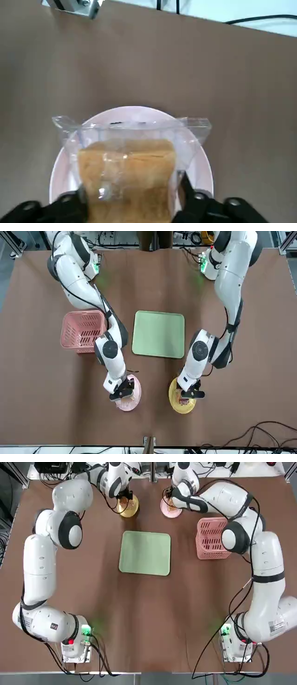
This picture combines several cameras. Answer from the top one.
The white plate at 202,171 is located 9.0cm from the end effector's fingertips.
